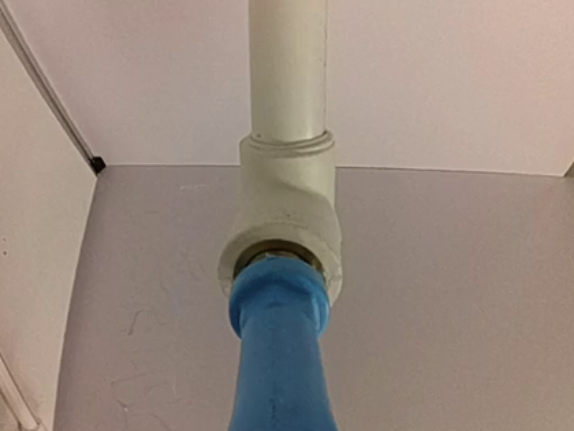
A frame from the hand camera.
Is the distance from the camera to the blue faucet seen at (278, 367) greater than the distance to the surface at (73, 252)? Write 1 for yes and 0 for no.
0

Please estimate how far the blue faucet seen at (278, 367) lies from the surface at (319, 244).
roughly 0.044 meters

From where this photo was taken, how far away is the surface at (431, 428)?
roughly 0.649 meters

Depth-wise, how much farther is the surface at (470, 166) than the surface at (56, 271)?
roughly 0.167 meters

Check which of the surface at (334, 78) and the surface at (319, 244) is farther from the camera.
the surface at (334, 78)

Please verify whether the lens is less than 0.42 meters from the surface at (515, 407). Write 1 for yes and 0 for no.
0

